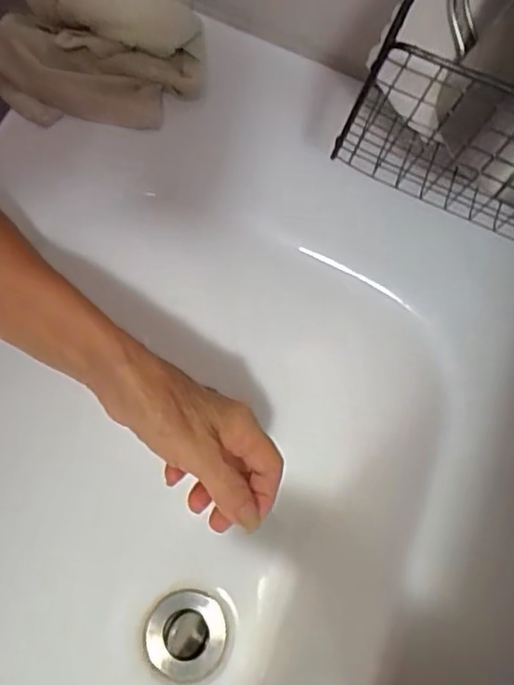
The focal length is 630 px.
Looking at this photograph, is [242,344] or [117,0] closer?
[117,0]

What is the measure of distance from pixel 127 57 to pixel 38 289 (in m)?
0.178

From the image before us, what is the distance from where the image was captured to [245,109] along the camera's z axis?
42.8 centimetres

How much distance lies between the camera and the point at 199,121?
42.8cm

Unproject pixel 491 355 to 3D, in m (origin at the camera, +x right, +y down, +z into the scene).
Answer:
(0.150, 0.007, 0.422)

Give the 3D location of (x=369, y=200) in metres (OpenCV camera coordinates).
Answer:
(0.074, -0.095, 0.418)

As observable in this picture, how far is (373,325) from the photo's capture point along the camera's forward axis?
17.22 inches

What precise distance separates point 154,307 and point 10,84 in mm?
185

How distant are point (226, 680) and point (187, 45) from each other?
453 millimetres

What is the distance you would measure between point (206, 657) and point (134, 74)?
42.4 centimetres

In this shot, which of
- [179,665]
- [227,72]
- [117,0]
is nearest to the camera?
[117,0]

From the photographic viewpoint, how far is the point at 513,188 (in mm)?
282

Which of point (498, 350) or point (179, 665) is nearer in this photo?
point (498, 350)

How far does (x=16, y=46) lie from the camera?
1.305 feet

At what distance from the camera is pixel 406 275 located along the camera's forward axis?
0.424 meters

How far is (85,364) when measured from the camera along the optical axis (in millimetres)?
348

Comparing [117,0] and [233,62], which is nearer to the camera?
[117,0]

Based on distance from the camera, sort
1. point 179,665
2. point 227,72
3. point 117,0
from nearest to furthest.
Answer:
point 117,0 → point 227,72 → point 179,665

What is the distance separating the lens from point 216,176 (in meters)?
0.428

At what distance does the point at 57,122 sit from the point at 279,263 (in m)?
0.180

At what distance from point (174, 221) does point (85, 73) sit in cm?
11.6

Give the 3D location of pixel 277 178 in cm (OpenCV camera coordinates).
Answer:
(1.4, -11.3, 42.7)

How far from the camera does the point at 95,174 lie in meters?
0.416
